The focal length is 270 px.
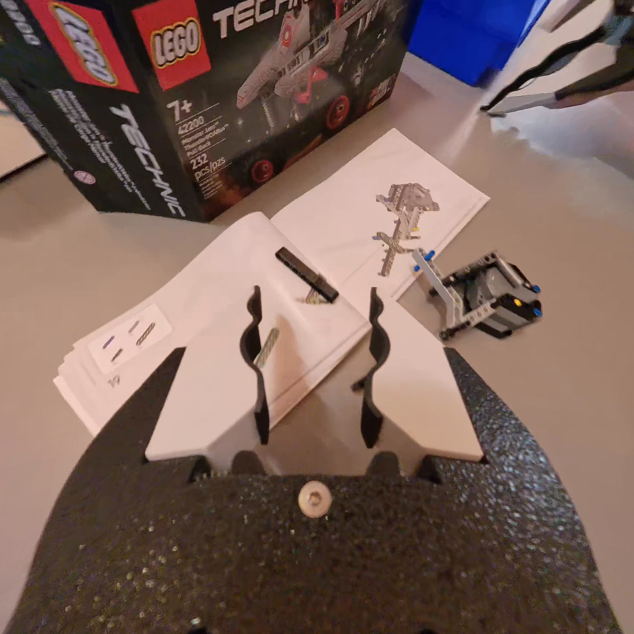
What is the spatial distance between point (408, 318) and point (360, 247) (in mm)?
145

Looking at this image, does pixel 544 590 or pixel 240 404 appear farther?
pixel 240 404

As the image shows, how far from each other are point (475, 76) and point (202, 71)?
0.344 m

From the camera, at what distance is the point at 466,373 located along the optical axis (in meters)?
0.083

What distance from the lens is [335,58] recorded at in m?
0.205

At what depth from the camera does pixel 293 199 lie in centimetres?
24.9

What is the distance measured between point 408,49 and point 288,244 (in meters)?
0.336

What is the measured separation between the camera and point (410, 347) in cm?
9.3

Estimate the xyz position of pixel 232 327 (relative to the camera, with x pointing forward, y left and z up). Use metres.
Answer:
(0.103, 0.033, -0.004)

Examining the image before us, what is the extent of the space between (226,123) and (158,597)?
22.0cm

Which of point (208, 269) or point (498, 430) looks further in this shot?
point (208, 269)

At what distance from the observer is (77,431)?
0.569ft

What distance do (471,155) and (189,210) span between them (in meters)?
0.298

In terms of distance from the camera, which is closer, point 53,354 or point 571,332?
point 53,354

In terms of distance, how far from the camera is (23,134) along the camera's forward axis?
23.3cm

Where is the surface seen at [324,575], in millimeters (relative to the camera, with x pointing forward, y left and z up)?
(41, -1, -40)

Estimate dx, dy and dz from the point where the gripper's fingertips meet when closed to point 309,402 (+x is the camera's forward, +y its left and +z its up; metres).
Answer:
(0.043, 0.005, -0.078)

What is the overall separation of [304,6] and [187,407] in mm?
229

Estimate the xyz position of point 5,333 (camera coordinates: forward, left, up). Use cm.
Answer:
(18.7, 21.9, -1.1)

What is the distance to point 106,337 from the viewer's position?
192mm

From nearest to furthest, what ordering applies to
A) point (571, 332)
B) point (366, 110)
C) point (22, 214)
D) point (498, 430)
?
1. point (498, 430)
2. point (22, 214)
3. point (571, 332)
4. point (366, 110)

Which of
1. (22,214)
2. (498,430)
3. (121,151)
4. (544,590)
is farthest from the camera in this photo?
(22,214)

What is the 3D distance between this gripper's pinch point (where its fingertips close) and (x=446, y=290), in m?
0.110

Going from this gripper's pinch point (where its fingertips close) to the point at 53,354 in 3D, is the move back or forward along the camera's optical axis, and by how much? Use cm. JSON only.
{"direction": "forward", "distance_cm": 3.3}

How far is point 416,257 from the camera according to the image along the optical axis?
8.48 inches

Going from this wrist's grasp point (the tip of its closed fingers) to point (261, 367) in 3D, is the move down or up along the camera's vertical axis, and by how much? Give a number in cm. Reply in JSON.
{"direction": "down", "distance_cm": 5.0}

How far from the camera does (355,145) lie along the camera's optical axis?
10.99 inches
